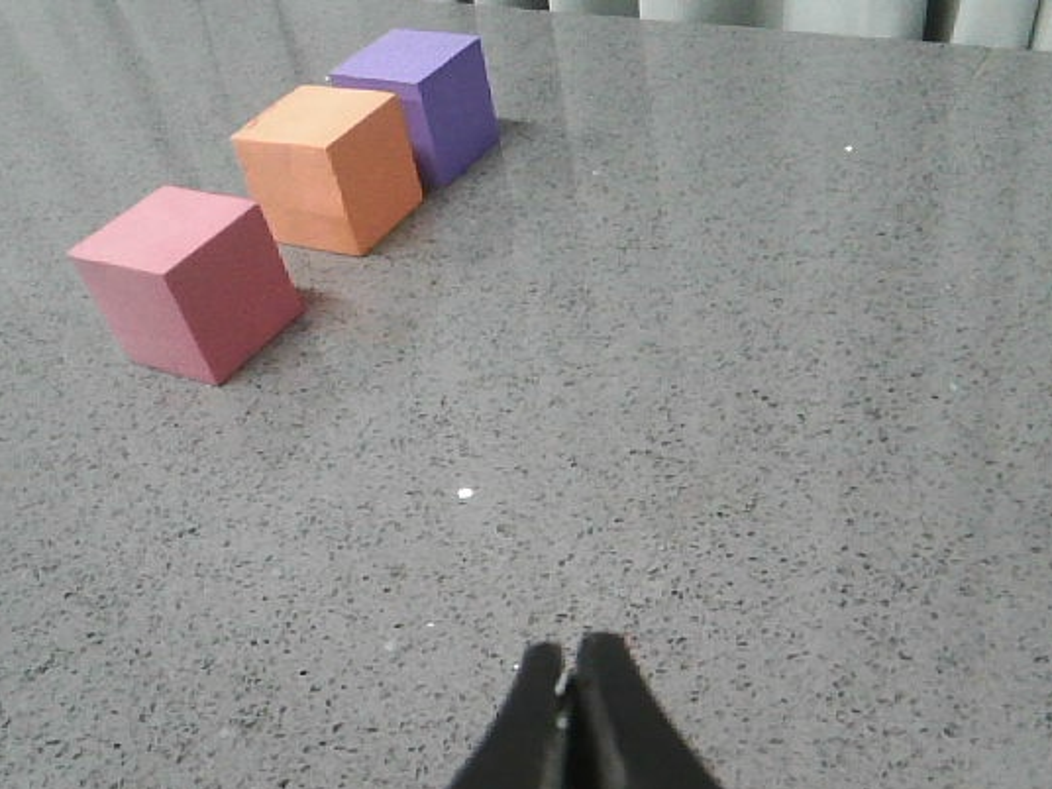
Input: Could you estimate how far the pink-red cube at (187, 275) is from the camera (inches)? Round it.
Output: 16 in
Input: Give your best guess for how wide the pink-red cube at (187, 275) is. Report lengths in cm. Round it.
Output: 8 cm
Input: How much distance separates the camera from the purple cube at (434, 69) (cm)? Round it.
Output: 50 cm
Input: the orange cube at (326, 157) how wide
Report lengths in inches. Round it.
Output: 3 in
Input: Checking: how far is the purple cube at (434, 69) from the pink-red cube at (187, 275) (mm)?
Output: 183 mm
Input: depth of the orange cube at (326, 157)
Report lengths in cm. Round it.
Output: 46 cm
